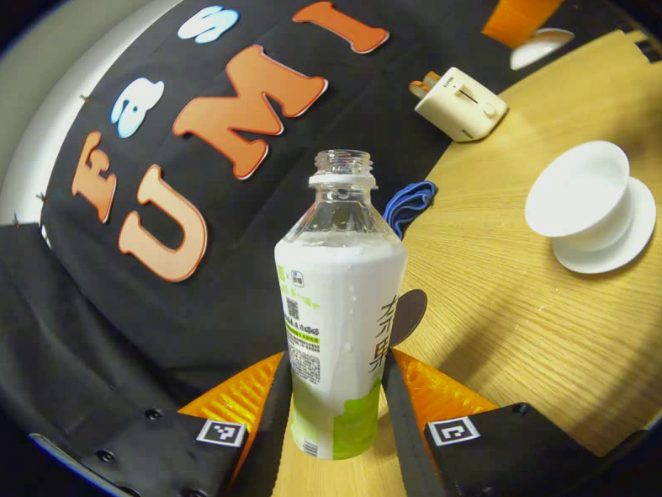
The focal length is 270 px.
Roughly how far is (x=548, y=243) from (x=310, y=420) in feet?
0.657

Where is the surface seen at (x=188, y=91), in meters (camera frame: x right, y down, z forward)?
(-0.402, -0.494, 0.551)

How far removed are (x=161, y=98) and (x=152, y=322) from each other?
2.510 ft

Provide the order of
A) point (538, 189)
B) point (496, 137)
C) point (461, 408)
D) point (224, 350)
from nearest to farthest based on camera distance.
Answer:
point (461, 408) → point (538, 189) → point (496, 137) → point (224, 350)

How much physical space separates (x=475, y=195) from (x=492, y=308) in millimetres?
221

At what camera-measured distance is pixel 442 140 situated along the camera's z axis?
1.970 feet

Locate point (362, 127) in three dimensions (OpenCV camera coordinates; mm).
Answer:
(75, -331, 588)

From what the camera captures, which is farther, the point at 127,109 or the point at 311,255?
the point at 127,109

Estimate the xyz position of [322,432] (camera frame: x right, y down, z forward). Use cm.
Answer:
(-0.5, 11.5, 11.5)

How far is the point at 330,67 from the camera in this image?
0.536m

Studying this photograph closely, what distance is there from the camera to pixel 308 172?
61.2cm

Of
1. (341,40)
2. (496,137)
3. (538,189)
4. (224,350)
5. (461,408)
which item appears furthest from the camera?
(224,350)

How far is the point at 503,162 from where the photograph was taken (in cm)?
29.9

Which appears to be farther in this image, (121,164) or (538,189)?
(121,164)

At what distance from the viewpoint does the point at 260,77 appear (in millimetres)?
533

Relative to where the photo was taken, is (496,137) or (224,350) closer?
(496,137)

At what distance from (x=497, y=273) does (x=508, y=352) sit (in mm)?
83

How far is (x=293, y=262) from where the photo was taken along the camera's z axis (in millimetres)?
95

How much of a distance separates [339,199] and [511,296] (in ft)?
0.473

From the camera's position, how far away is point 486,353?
139mm

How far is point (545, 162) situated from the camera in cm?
19.8

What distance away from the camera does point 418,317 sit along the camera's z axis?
0.821 feet

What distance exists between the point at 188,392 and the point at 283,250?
2.704 ft
